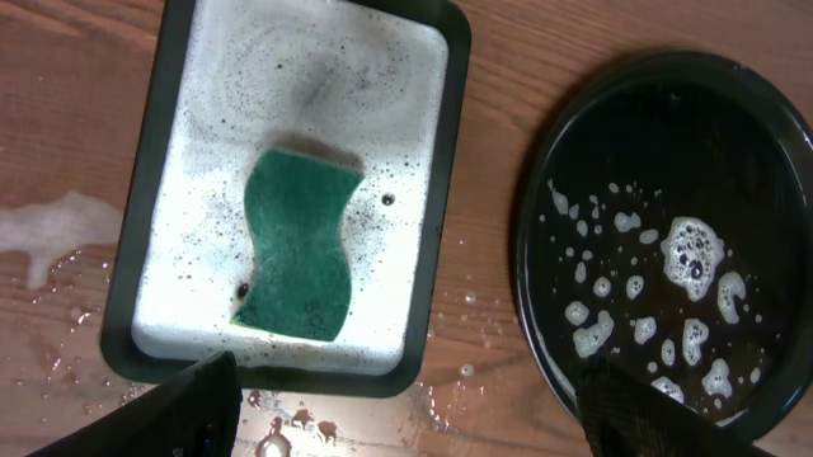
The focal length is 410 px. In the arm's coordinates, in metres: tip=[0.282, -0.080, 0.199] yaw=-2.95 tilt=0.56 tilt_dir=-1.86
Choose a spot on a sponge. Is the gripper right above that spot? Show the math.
Sponge: at (299, 248)
Going straight down, the gripper lands at: (330, 292)
Error right in the image ≈ -0.020 m
Error up in the image ≈ 0.028 m
Image right, in the arm's axes = (cos(yaw), sin(yaw)) = (cos(-2.95), sin(-2.95)) = (-0.982, -0.190)
Image up, in the arm's axes = (-sin(yaw), cos(yaw)) = (0.190, -0.982)
Move = error right × image right + error up × image up = -0.020 × (-0.982, -0.190) + 0.028 × (0.190, -0.982) = (0.025, -0.024) m
New position = tip + move = (0.282, -0.080) + (0.025, -0.024) = (0.307, -0.104) m
Distance to move = √(0.025² + (-0.024)²) = 0.035 m
Lined up (within 0.02 m)? 0.035 ≥ 0.02, so no
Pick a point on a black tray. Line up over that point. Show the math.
Black tray: at (558, 151)
Going straight down, the gripper lands at: (330, 292)
Error right in the image ≈ 0.182 m
Error up in the image ≈ 0.107 m
Image right, in the arm's axes = (cos(yaw), sin(yaw)) = (cos(-2.95), sin(-2.95)) = (-0.982, -0.190)
Image up, in the arm's axes = (-sin(yaw), cos(yaw)) = (0.190, -0.982)
Move = error right × image right + error up × image up = 0.182 × (-0.982, -0.190) + 0.107 × (0.190, -0.982) = (-0.158, -0.140) m
New position = tip + move = (0.282, -0.080) + (-0.158, -0.140) = (0.124, -0.220) m
Distance to move = √((-0.158)² + (-0.140)²) = 0.211 m
Lined up already (within 0.02 m)? 0.211 ≥ 0.02, so no
